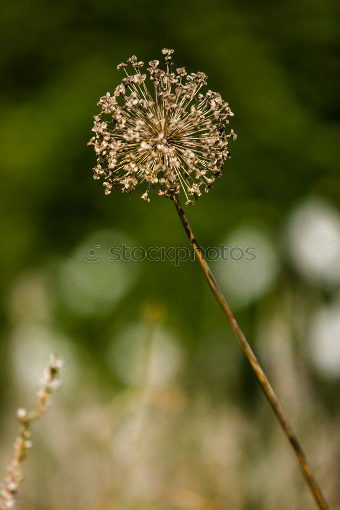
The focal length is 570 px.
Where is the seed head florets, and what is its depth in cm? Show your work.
Location: (161, 132)
Edges: (89, 142), (227, 123)
Apparent size = sqrt((227 - 89)**2 + (142 - 123)**2) = 139 px
Real size ~ 8.0 cm
Distance = focal length * real size / apparent size = 570 * 8.0 / 139 = 32.8 cm
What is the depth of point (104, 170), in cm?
32.1
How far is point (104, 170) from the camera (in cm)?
32.0
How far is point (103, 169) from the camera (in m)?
0.321
